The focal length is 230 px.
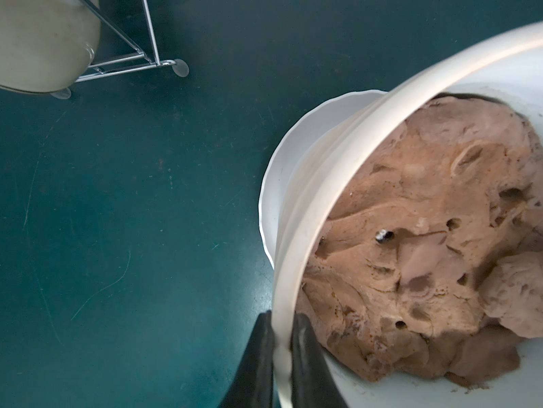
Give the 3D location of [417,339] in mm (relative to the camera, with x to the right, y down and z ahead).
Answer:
(92, 80, 139)

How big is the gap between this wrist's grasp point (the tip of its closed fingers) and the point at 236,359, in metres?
0.227

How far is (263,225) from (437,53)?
23.5 cm

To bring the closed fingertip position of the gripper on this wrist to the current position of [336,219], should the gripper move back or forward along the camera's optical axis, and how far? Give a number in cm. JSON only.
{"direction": "forward", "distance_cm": 2.0}

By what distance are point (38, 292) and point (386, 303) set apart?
357 mm

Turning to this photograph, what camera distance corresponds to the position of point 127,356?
28.3 centimetres

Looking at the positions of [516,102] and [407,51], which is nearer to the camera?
[516,102]

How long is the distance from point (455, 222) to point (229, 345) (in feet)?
0.860

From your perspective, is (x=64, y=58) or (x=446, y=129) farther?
(x=64, y=58)

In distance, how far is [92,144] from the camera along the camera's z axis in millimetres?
241

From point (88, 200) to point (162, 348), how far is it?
0.580 feet

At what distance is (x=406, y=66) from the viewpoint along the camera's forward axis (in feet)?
0.707

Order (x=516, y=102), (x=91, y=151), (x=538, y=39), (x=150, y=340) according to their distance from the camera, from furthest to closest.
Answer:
1. (x=150, y=340)
2. (x=91, y=151)
3. (x=516, y=102)
4. (x=538, y=39)

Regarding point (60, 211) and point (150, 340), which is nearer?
point (60, 211)

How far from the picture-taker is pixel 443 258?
0.124m

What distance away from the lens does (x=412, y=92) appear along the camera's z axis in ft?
0.194

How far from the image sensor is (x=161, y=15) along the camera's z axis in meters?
0.218

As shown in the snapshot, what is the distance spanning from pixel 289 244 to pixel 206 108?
0.204m

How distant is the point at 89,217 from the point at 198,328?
164mm

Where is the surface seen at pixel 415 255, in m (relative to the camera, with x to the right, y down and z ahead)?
(0.079, 0.027, 0.121)

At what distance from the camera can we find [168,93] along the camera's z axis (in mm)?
230

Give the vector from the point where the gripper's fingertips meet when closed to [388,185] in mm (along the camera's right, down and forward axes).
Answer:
(54, -57, 18)

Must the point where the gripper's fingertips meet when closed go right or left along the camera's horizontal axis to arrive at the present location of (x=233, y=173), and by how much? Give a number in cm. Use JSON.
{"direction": "left", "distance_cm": 4.5}

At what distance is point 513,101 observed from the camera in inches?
4.10

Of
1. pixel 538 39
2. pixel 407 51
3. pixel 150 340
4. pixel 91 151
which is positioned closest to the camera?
pixel 538 39

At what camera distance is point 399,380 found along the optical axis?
143 millimetres

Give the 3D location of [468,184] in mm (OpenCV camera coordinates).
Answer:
(106, -10, 115)
